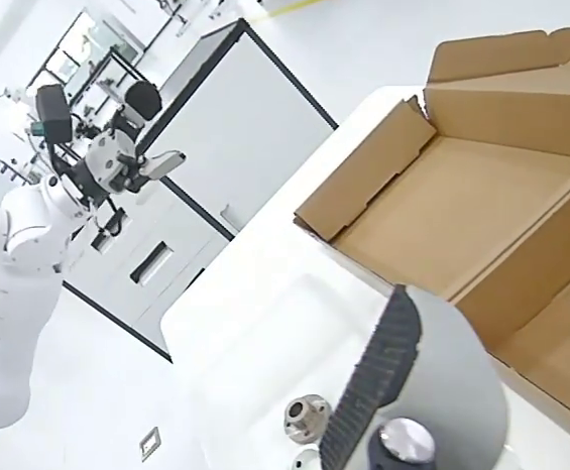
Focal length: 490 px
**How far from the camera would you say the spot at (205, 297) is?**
Roughly 91.2 cm.

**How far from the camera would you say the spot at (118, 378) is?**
Roughly 252.9 cm.

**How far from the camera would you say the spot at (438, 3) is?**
Roughly 282.8 cm.

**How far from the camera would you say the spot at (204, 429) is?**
Roughly 64.2 cm.

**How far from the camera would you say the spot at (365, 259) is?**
Roughly 65.1 cm.

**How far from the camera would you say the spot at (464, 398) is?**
Roughly 9.0 cm.

